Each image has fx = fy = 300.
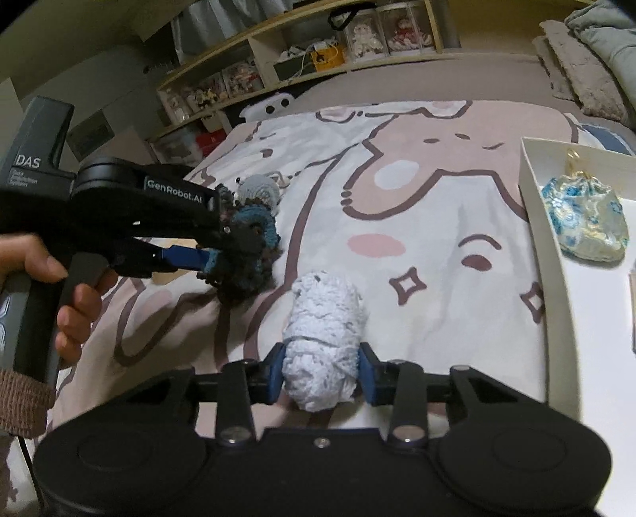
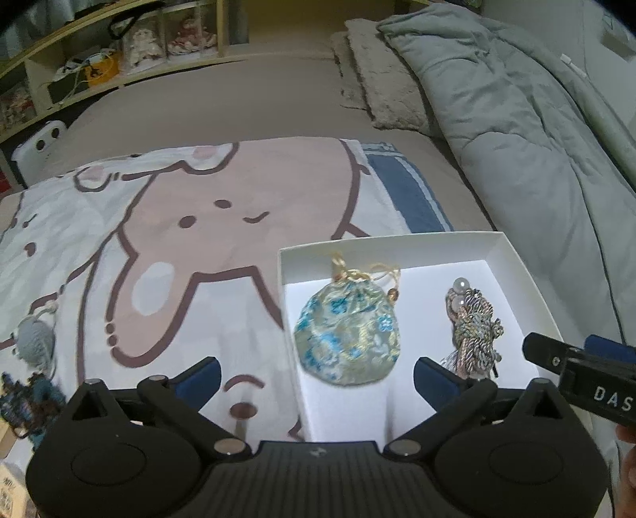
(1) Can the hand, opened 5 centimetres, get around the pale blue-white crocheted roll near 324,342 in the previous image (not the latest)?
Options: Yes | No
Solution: Yes
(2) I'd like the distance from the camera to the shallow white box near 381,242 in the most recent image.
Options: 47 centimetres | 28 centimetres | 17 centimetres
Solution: 28 centimetres
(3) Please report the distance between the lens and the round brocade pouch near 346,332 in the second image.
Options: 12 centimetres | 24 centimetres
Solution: 24 centimetres
